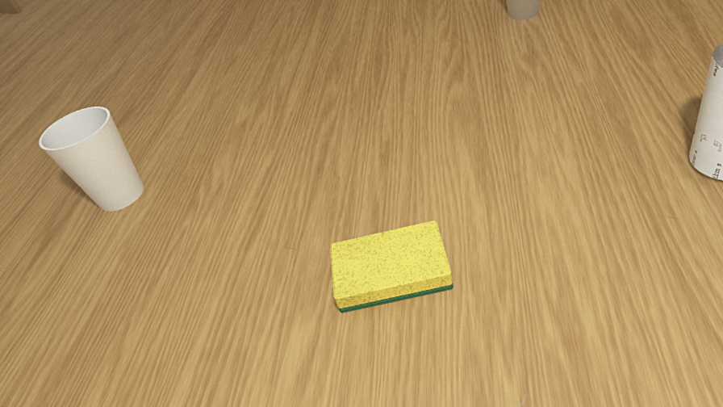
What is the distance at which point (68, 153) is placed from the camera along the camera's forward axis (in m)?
0.627

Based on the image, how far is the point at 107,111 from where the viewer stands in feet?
2.180

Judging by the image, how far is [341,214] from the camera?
0.605m

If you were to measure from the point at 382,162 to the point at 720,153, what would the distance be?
34.2 centimetres

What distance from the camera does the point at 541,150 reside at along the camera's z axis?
0.610 m

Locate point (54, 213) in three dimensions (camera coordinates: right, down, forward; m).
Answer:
(-0.411, 0.014, 0.730)

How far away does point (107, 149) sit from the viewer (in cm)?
65.2

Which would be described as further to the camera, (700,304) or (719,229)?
(719,229)

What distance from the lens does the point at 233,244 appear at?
1.995ft

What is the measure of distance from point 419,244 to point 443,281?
0.045 m

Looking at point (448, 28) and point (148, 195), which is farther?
point (448, 28)

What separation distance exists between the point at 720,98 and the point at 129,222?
25.40 inches

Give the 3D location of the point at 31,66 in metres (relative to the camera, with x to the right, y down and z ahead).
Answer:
(-0.697, -0.289, 1.153)

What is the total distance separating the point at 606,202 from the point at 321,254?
288mm

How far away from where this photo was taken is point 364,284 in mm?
493

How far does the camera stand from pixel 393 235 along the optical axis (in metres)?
0.530

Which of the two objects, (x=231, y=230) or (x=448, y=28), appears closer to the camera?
(x=231, y=230)
